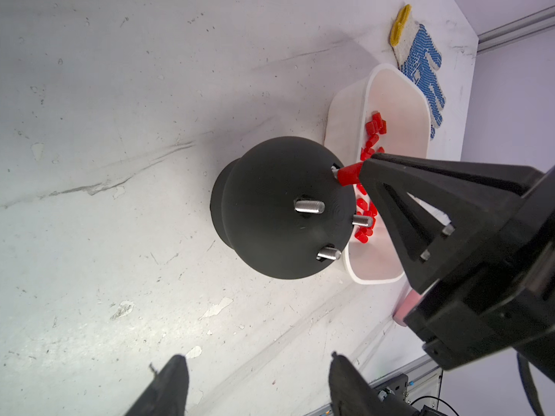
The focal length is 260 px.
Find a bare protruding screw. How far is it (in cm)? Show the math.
Location: (310, 206)
Opposite edges: (294, 205), (324, 207)
Apparent span = sqrt((324 - 294)^2 + (207 - 205)^2) = 30 px
Real span ≈ 2.0 cm
Depth = focal length * real span / apparent span = 260 * 2.0 / 30 = 17.3 cm
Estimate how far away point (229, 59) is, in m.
0.25
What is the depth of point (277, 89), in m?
0.29
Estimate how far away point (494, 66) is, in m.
0.62
